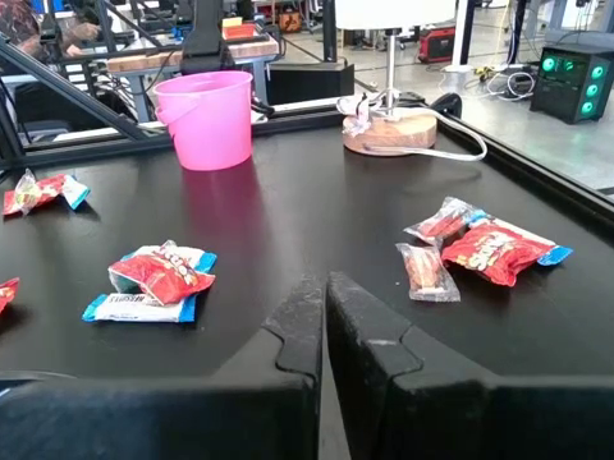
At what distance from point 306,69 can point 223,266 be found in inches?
90.91

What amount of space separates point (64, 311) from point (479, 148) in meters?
0.541

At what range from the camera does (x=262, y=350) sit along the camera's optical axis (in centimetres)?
6.6

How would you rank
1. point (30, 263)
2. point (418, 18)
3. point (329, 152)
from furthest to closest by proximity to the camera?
point (329, 152)
point (418, 18)
point (30, 263)

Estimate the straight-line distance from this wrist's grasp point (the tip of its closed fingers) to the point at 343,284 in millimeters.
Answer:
14

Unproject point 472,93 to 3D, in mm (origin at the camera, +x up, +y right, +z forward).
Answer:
(1232, 1491, 3840)

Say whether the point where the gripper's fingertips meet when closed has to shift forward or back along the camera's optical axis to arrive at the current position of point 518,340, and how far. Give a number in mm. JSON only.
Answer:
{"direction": "forward", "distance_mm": 186}

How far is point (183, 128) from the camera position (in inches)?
21.53

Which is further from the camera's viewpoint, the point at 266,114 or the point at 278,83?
the point at 278,83

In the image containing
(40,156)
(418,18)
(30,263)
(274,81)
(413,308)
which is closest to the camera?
(413,308)

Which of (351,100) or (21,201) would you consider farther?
(351,100)

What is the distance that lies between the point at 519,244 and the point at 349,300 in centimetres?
32.3

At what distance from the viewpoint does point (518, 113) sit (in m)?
3.292

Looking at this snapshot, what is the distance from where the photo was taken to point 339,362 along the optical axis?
9.1 cm

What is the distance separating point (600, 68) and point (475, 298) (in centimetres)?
323.0

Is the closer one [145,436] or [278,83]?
[145,436]

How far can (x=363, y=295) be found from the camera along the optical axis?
0.090 m

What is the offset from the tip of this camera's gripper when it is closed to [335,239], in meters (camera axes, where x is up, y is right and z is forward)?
(0.008, 0.025, 0.310)

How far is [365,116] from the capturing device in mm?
612

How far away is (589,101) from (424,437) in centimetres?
353.4

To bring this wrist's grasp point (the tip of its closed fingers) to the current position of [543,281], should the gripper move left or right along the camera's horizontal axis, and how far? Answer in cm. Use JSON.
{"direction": "right", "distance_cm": 18.8}

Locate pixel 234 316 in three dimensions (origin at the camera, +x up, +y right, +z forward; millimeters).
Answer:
(-69, -59, 332)

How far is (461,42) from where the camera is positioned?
3.904m

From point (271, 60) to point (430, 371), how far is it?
2.028 metres

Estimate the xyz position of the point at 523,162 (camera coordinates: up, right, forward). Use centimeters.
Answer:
(8.2, 26.3, 52.2)

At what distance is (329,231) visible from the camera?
0.435 meters

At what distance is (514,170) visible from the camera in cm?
53.0
